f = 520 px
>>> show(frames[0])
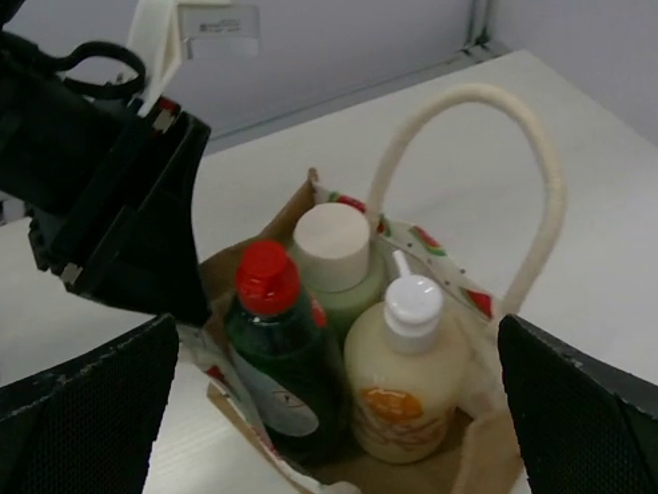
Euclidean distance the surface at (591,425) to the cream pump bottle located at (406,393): 20 cm
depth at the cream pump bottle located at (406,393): 29 cm
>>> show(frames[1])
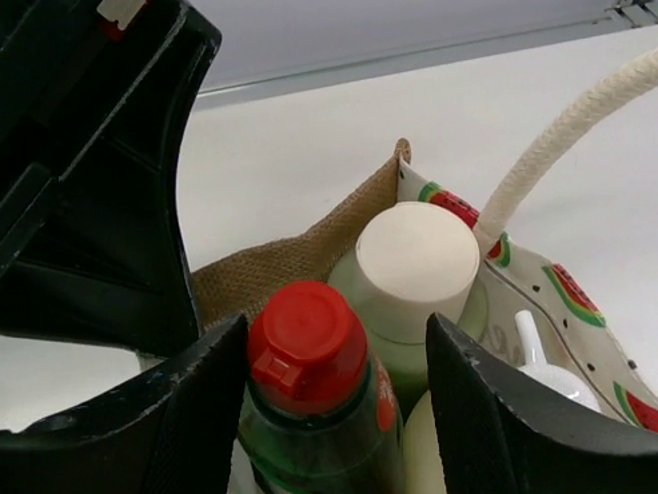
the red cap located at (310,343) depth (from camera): 12 cm
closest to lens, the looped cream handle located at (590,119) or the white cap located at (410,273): The looped cream handle
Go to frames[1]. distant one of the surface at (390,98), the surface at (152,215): The surface at (390,98)
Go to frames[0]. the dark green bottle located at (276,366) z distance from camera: 27 cm
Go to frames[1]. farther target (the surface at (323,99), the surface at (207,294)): The surface at (323,99)
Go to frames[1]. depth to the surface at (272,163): 44 cm
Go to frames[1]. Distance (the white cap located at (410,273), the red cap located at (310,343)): 8 cm
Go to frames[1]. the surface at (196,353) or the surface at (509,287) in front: The surface at (196,353)
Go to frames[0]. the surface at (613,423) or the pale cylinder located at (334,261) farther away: The pale cylinder located at (334,261)
